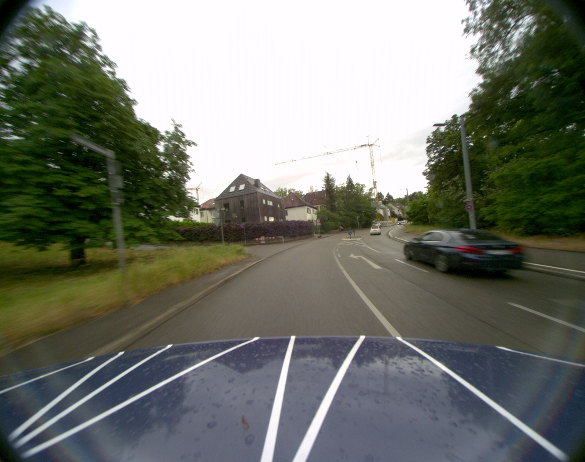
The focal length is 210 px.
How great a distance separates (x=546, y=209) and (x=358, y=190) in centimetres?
5695

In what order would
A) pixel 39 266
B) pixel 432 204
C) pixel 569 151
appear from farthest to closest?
1. pixel 432 204
2. pixel 39 266
3. pixel 569 151

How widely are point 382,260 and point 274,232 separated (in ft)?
57.7

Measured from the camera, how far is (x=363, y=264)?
948cm

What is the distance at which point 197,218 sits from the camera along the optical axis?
48691mm

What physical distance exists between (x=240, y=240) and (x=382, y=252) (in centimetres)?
1891

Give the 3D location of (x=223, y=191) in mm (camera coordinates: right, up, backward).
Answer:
(-12221, 7198, -35680)

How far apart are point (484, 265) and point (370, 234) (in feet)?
98.3

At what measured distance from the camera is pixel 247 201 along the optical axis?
108ft

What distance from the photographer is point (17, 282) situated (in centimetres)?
884

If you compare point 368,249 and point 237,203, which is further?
point 237,203

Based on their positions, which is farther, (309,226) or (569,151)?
(309,226)

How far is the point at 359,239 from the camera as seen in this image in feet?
82.4

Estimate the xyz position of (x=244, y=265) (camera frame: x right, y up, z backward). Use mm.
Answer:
(-2473, -1643, -10406)

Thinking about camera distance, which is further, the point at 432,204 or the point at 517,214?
the point at 432,204

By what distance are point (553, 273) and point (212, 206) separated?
6030cm

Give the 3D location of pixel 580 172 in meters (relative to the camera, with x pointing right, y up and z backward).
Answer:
(15.95, 3.35, -11.41)

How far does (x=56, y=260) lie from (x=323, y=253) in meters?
19.2

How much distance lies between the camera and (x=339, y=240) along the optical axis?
26.6 metres

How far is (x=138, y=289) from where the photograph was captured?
495 centimetres

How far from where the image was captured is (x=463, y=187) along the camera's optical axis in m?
21.9

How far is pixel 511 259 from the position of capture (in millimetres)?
4798

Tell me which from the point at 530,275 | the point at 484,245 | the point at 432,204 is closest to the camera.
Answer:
the point at 530,275
